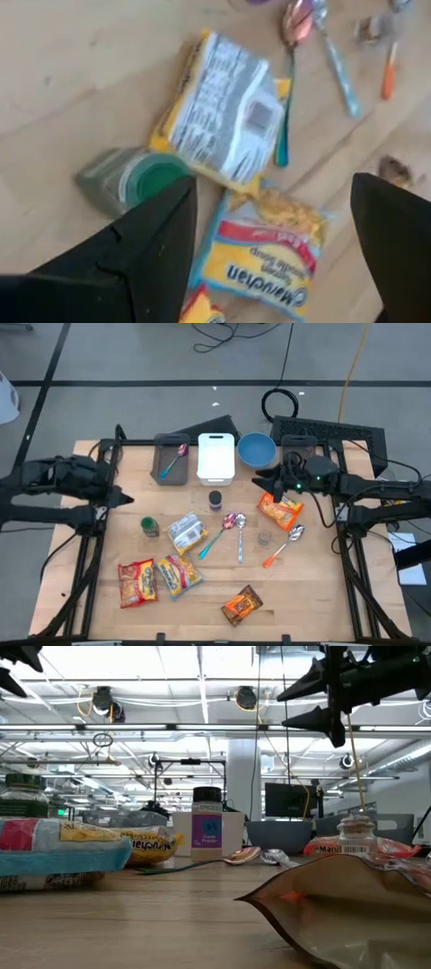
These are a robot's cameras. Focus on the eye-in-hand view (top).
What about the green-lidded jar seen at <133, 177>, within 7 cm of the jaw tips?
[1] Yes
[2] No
2
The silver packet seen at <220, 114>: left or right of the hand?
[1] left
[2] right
1
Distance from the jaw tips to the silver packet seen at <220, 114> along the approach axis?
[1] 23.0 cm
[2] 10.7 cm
1
